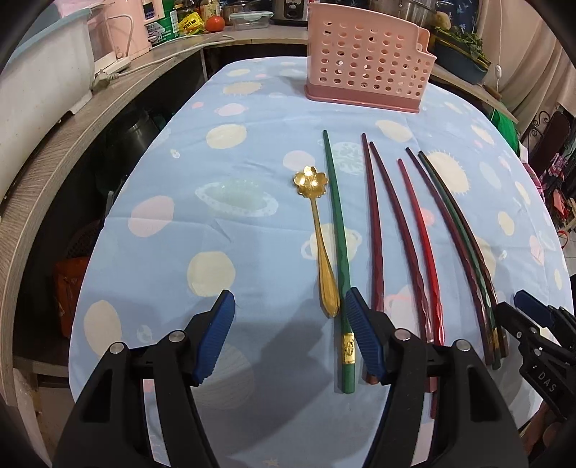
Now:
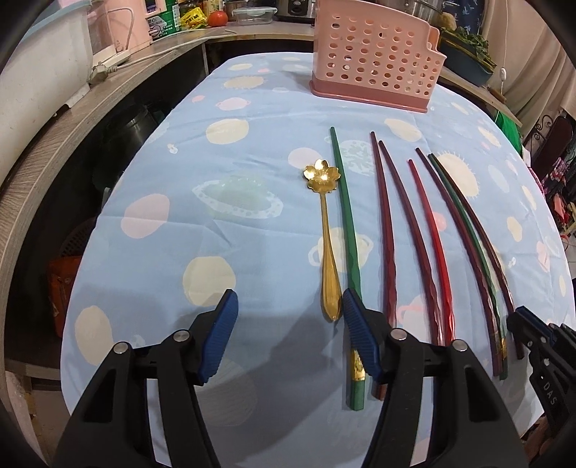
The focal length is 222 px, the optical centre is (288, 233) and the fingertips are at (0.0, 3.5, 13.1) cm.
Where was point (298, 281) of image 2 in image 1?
[293, 273]
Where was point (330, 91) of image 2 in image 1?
[324, 95]
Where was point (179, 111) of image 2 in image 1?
[179, 117]
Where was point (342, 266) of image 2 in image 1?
[333, 260]
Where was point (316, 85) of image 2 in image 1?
[310, 90]
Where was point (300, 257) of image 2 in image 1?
[294, 251]
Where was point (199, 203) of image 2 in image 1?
[202, 204]
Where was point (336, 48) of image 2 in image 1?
[328, 54]
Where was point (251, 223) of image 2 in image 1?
[249, 220]
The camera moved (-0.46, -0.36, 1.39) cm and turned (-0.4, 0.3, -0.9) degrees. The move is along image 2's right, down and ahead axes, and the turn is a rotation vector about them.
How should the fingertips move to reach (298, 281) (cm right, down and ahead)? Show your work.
In image 1: (293, 273)
Lens distortion: small
Without the rotation = (293, 273) rotated by (0.4, -0.3, 0.9) degrees = (291, 271)
Parallax in y = 271 - 281 = -10 px
Pixels from centre = 271 - 233 = 38 px
Depth = (focal length × move down - pixels from centre × move ahead) / parallax = (222 × (-0.36) - 38 × 1.39) / (-10) = (-79.92 - 52.82) / (-10) = -132.74 / (-10) = 13.3 cm
Right of the camera = (x - centre x) × depth / focal length = (298 - 288) × 13.3 / 222 = 0.6 cm
Down from the camera = (y - centre y) × depth / focal length = (281 - 233) × 13.3 / 222 = 2.9 cm
From the fingertips = (right, down, depth) - fingertips = (0.6, 2.9, 13.3) - (0.0, 3.5, 13.1) = (0.6, -0.6, 0.2) cm
Between the fingers? yes
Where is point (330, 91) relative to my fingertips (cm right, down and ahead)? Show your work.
In image 1: (324, 95)
Lens distortion: too large to triangulate
Estimated depth ≈ 24.7 cm
Right of the camera ≈ 5.5 cm
Down from the camera ≈ -18.8 cm
From the fingertips = (right, down, depth) - fingertips = (5.5, -18.8, 24.7) - (0.0, 3.5, 13.1) = (5.5, -22.3, 11.6) cm
Between the fingers? no
